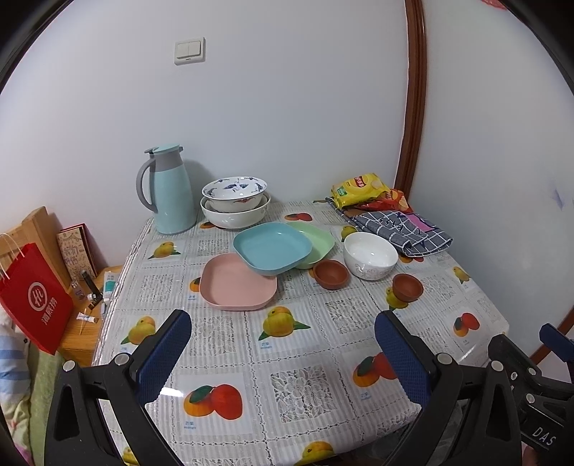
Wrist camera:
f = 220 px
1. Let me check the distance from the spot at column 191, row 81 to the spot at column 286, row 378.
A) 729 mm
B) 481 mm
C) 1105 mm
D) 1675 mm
A
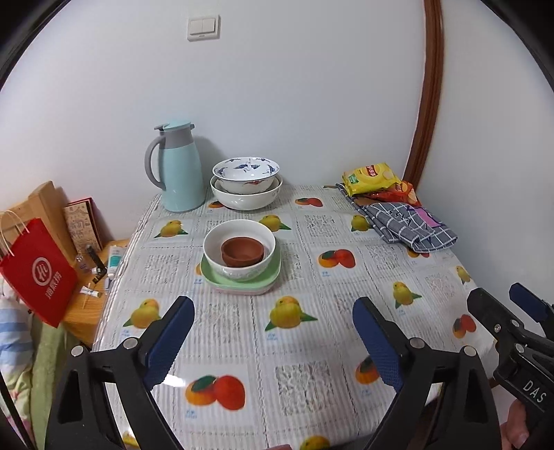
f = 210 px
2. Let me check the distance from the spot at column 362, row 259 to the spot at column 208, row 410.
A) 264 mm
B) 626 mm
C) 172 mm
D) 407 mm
D
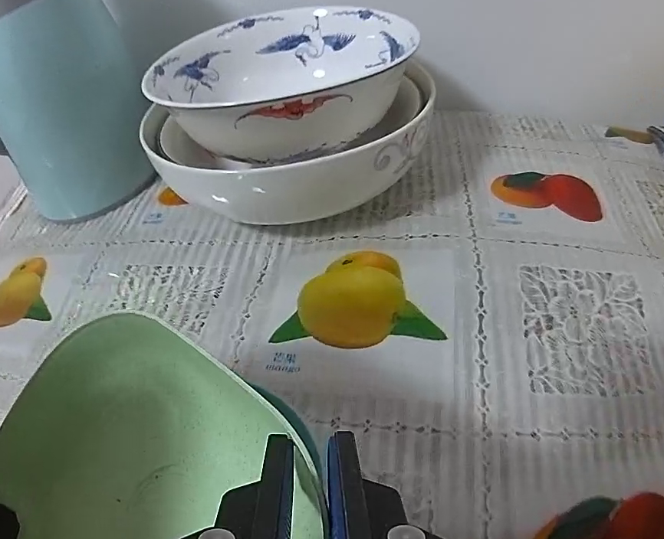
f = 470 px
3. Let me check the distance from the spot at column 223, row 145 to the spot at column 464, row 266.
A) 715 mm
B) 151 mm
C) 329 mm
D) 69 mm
B
